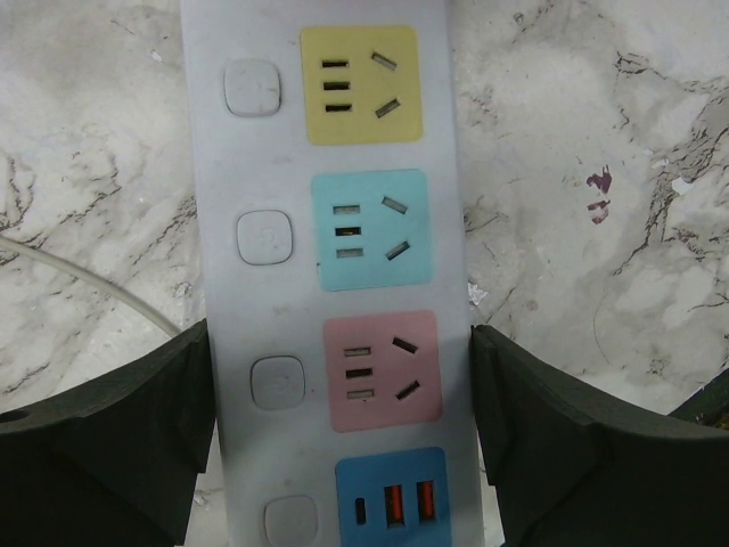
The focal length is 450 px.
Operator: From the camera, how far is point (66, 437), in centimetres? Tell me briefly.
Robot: The camera is 6.8 centimeters from point (66, 437).
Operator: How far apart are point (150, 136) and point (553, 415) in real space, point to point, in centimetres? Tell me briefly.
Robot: It comes to 15.0 centimeters.
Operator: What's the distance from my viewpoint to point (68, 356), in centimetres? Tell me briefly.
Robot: It's about 15.3 centimeters away.
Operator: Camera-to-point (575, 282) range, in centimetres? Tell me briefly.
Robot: The depth is 17.1 centimeters.
